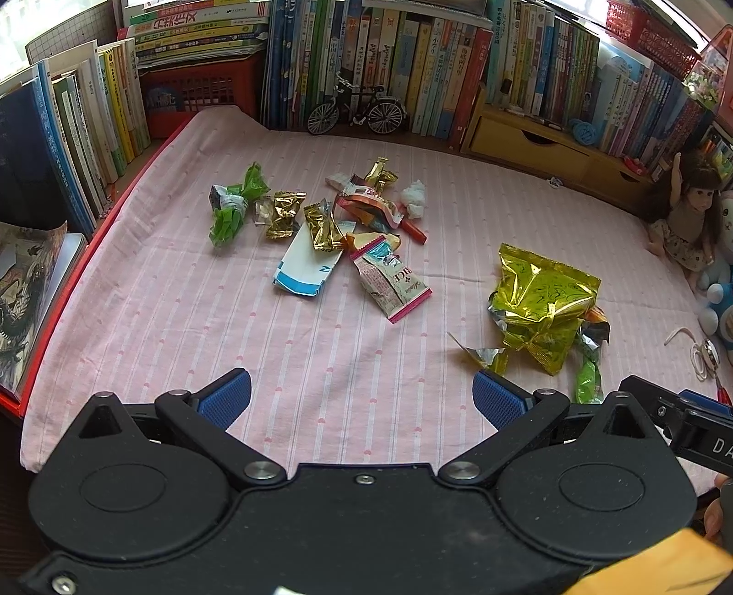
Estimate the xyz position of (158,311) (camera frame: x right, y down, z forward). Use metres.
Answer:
(-0.223, 0.024, 0.323)

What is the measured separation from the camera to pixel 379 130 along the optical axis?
1.849 feet

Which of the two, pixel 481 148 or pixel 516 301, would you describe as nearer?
pixel 516 301

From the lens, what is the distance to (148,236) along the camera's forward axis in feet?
1.21

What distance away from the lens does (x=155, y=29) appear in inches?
14.36

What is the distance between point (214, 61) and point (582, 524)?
0.61 m

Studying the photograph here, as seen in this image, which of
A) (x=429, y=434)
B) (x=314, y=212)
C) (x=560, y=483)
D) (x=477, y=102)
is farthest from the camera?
(x=477, y=102)

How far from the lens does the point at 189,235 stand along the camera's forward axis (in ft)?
1.26

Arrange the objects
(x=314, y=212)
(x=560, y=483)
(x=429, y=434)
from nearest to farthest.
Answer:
(x=560, y=483)
(x=429, y=434)
(x=314, y=212)

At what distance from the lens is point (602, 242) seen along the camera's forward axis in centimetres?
49.0

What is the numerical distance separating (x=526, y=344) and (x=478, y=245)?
16.4cm

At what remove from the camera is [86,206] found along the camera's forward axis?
35.1cm

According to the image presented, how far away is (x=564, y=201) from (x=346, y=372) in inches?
19.55

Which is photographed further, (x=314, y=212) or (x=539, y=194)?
(x=539, y=194)

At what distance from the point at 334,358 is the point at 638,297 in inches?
19.41

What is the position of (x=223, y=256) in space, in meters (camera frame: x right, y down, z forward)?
(-0.163, -0.037, 0.373)

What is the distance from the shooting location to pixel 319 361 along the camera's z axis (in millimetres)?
320

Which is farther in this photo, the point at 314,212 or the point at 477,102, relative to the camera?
the point at 477,102

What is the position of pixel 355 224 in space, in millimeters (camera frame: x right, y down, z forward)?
(-11, -78, 415)

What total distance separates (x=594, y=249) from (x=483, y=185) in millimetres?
220

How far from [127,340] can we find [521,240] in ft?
1.68

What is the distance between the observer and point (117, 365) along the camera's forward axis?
0.28 meters

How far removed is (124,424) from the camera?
0.215 ft
